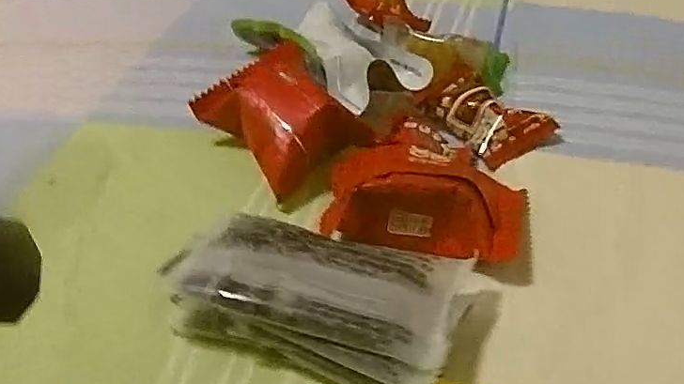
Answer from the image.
Quick check: is the seaweed packs less than 8 centimetres wide? (yes/no)
Answer: Yes
Against the seaweed packs, is the white-green wrapper down or up in the picture?
Answer: Up
Along the camera's depth axis, is the white-green wrapper farther or closer than the seaweed packs?
Answer: Farther
